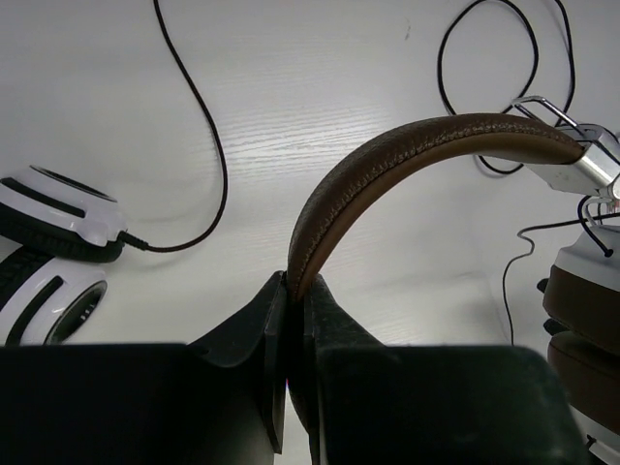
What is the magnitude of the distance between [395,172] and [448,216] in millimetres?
385

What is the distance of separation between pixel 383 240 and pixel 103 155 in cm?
30.5

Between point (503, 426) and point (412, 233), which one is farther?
point (412, 233)

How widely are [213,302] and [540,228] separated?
43.9cm

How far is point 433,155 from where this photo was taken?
11.3 cm

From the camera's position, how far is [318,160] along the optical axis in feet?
1.377

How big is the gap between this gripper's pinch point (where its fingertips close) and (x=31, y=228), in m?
0.218

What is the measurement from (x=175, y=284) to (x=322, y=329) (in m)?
0.320

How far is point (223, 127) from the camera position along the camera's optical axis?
389mm

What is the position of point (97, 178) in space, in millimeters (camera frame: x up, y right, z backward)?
(56, -203, -354)

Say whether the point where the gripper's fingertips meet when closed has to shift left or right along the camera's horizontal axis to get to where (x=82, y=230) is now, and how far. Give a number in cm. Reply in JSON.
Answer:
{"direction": "left", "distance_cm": 15.9}

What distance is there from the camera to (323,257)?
11.8cm

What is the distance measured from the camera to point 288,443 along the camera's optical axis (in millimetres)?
410

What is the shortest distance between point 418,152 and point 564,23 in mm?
597

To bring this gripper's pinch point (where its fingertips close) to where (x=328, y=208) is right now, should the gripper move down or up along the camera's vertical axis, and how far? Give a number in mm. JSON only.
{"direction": "up", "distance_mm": 25}

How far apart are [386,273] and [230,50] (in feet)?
0.974

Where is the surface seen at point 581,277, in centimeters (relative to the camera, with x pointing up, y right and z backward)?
(-1.7, 11.3, -15.8)

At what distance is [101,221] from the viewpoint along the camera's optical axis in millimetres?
285

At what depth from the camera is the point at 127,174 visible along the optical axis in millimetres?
362

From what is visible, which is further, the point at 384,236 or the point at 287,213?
the point at 384,236

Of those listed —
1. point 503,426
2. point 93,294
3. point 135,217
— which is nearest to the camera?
point 503,426

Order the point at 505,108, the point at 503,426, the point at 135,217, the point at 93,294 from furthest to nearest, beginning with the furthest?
the point at 505,108, the point at 135,217, the point at 93,294, the point at 503,426

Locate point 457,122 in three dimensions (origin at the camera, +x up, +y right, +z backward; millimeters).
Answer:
(35, 44, -114)

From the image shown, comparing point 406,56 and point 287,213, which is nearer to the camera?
point 287,213

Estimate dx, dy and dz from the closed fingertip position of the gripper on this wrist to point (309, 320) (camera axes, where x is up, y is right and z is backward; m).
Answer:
(-0.004, 0.005, 0.055)

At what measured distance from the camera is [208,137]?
0.385 meters

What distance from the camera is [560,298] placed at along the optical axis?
0.166 metres
